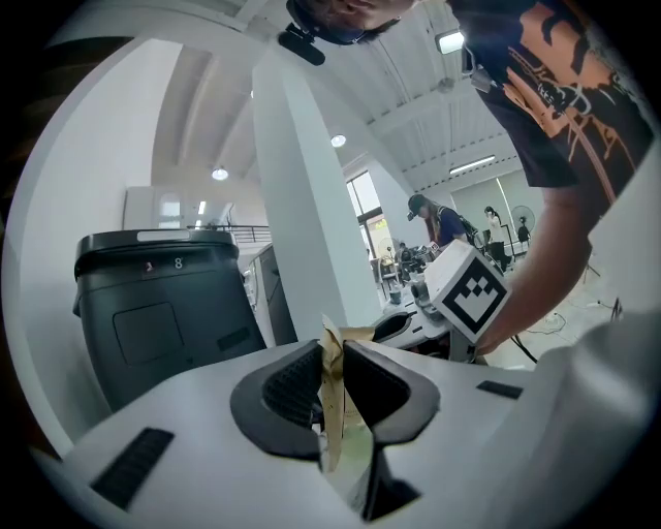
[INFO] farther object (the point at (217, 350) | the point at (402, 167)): The point at (402, 167).
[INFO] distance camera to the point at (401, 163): 265.5 centimetres.
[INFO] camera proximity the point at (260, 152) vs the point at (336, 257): The point at (336, 257).
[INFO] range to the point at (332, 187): 44.5 centimetres.
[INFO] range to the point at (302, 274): 44.3 centimetres.
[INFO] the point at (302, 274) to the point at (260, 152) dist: 50.5 centimetres.
